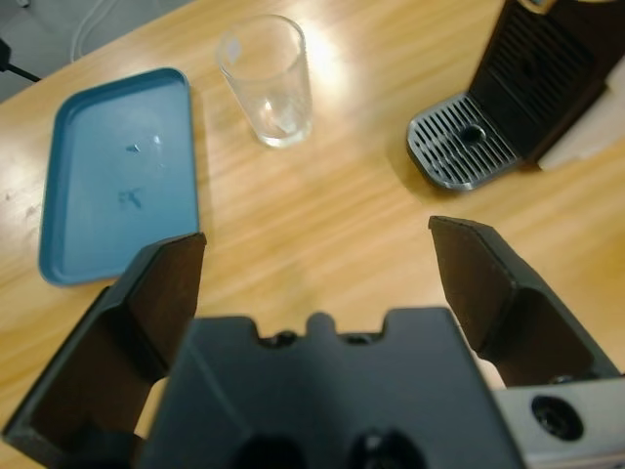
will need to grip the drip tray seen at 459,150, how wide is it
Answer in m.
0.073 m
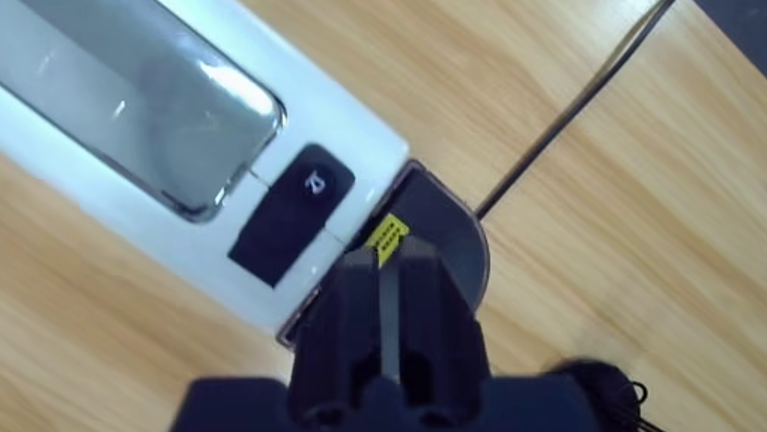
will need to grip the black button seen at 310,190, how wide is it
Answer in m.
0.020 m
